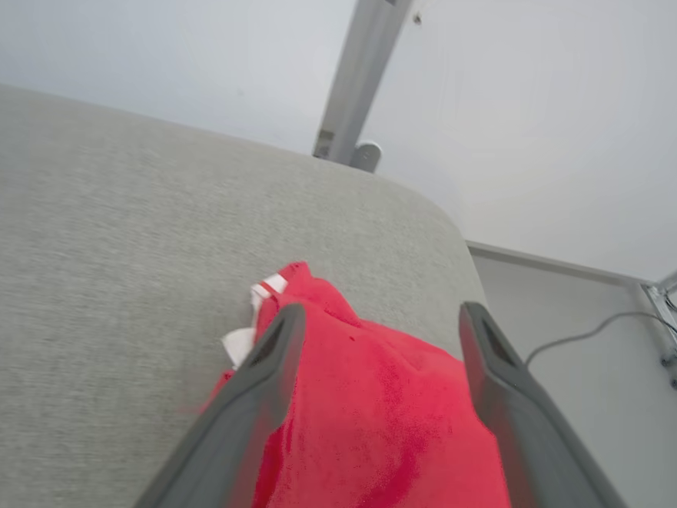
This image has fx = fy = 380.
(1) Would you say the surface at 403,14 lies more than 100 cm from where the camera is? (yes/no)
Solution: no
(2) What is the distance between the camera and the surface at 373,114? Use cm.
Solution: 60
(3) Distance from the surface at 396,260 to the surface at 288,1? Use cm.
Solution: 30
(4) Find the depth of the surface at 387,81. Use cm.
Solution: 56
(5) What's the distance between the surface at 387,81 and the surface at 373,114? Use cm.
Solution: 6
